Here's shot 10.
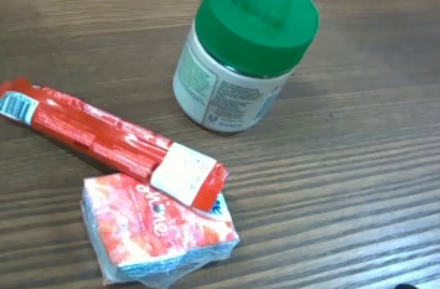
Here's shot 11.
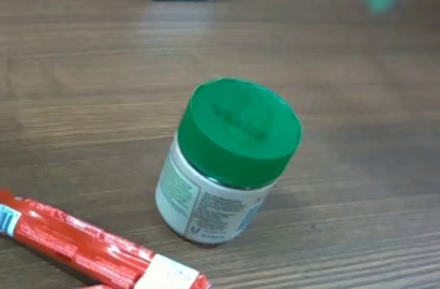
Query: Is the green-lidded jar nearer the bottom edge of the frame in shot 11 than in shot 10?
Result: yes
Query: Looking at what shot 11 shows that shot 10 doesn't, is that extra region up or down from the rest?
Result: up
